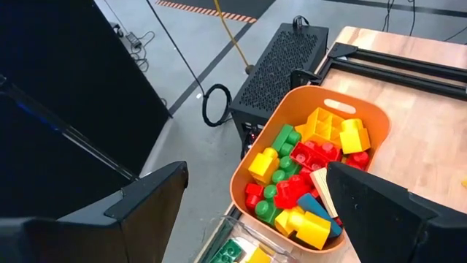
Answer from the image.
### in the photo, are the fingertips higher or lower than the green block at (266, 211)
In the photo, the fingertips appear higher than the green block at (266, 211).

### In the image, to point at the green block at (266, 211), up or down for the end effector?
Move down in the image.

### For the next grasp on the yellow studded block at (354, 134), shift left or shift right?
Right, no doubt.

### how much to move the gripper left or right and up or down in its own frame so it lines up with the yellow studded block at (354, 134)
Shift 19.8 centimetres to the right and 8.6 centimetres down.

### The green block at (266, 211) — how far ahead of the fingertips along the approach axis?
The green block at (266, 211) is 22.6 centimetres ahead.

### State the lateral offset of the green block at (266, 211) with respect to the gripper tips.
Approximately 4.1 centimetres to the right.

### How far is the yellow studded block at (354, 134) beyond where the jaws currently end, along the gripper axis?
About 29.4 centimetres along the axis.

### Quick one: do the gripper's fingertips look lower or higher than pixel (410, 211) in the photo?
In the photo, the gripper's fingertips appear higher than pixel (410, 211).

